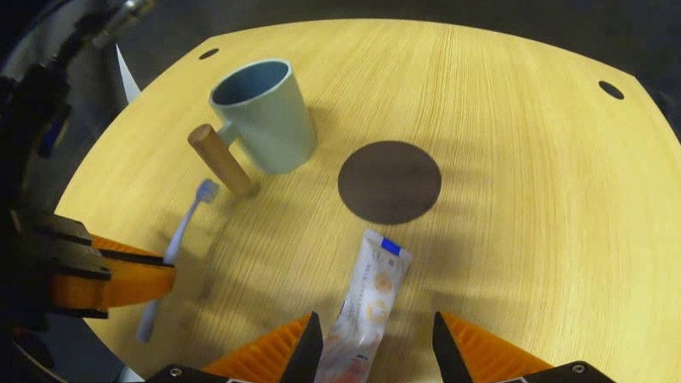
What distance separates the spot at (499, 254) from the camera?
About 185 millimetres
Answer this for the image: the spot at (590, 131) closer to the camera than the spot at (193, 367)?
No
Looking at this photo, what's the depth of the spot at (298, 275)?
About 209 millimetres
